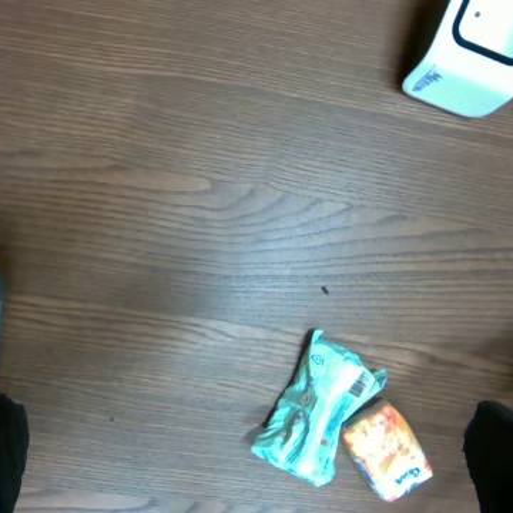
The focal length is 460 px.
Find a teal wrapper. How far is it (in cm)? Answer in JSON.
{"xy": [335, 384], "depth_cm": 39.6}
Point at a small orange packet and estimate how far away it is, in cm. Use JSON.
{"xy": [379, 441], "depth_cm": 40.4}
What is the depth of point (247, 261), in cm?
41.5
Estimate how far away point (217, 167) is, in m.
0.412
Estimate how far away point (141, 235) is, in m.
0.403
